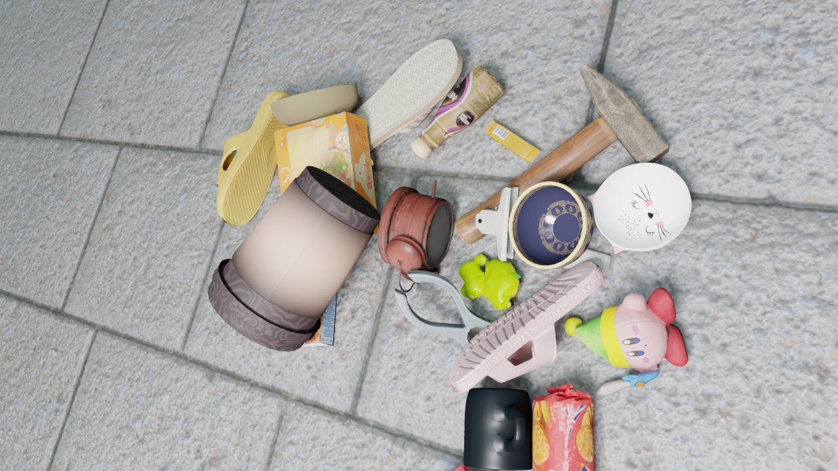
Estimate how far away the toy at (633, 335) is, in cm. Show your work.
Opposite edges: (568, 334), (670, 293)
Actual span ≈ 13.5 cm
Span in pixels = √((670 − 568)² + (334 − 293)²) = 110 px
Focal length ≈ 600 px
Distance = focal length × actual span ÷ span in pixels = 600 × 13.5 ÷ 110 = 73.6 cm
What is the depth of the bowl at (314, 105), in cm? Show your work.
Opposite edges: (273, 115), (357, 94)
Actual span ≈ 14.9 cm
Span in pixels = √((357 − 273)² + (115 − 94)²) = 87 px
Distance = focal length × actual span ÷ span in pixels = 600 × 14.9 ÷ 87 = 102.8 cm
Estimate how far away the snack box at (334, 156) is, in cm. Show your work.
Opposite edges: (277, 160), (373, 160)
Actual span ≈ 15.7 cm
Span in pixels = 373 − 277 = 96 px
Distance = focal length × actual span ÷ span in pixels = 600 × 15.7 ÷ 96 = 98.1 cm
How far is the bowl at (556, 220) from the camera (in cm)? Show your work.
Opposite edges: (550, 181), (550, 268)
Actual span ≈ 11.4 cm
Span in pixels = 268 − 181 = 87 px
Distance = focal length × actual span ÷ span in pixels = 600 × 11.4 ÷ 87 = 78.6 cm
